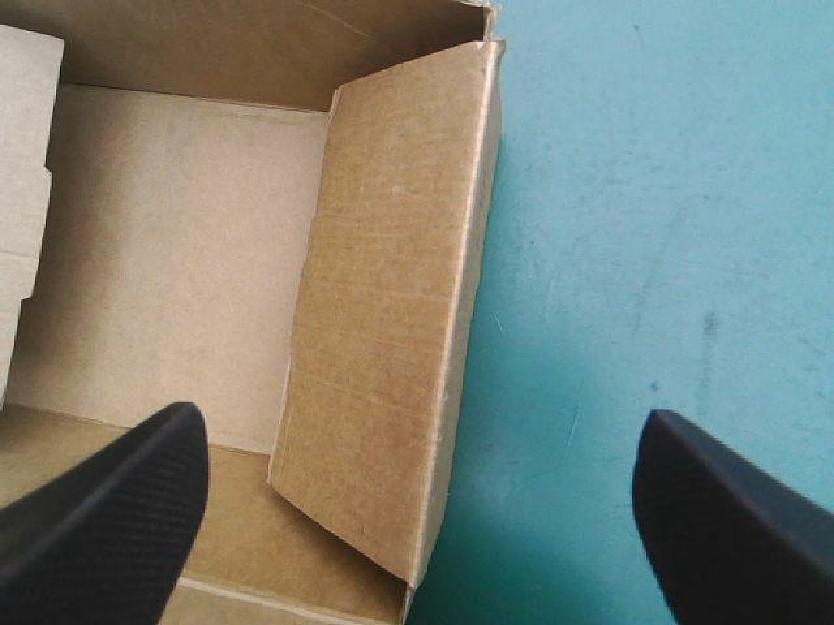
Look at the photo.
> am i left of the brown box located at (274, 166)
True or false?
False
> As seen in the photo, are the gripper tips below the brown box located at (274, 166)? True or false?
True
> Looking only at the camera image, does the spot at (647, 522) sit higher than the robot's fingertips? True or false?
False
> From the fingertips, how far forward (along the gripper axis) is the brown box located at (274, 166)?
0.230m
